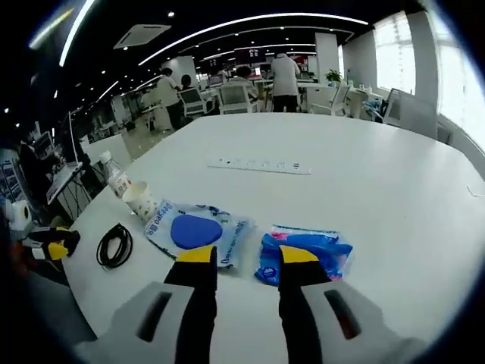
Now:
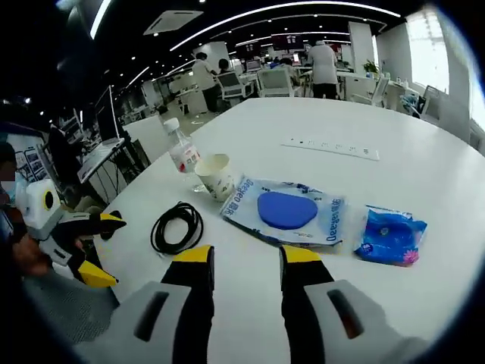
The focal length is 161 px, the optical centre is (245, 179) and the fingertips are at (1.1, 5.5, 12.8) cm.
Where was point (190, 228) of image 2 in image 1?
[123, 246]
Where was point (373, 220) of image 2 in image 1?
[268, 244]
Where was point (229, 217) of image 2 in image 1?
[149, 237]
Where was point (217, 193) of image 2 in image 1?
[142, 216]
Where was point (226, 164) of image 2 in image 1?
[144, 191]
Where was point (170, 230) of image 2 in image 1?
[111, 247]
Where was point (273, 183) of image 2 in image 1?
[187, 205]
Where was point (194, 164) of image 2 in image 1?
[124, 190]
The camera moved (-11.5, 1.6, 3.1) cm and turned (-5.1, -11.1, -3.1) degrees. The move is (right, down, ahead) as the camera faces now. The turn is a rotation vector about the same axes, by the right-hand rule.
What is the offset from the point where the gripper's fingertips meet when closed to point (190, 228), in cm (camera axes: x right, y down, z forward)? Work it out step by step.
In image 1: (123, 246)
Lens distortion: too large to triangulate
Depth by eye ≈ 27.3 cm
Right of the camera ≈ -9.9 cm
Down from the camera ≈ 8.9 cm
Offset = (right, down, depth) - fingertips = (-9.9, 8.9, 27.3) - (1.1, 5.5, 12.8) = (-11.0, 3.4, 14.5) cm
Between the fingers? no
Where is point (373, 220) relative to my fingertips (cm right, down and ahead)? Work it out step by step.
In image 1: (268, 244)
Lens distortion: too large to triangulate
Depth by eye ≈ 16.8 cm
Right of the camera ≈ 18.3 cm
Down from the camera ≈ 5.8 cm
Offset = (right, down, depth) - fingertips = (18.3, 5.8, 16.8) - (1.1, 5.5, 12.8) = (17.2, 0.3, 4.0) cm
Between the fingers? no
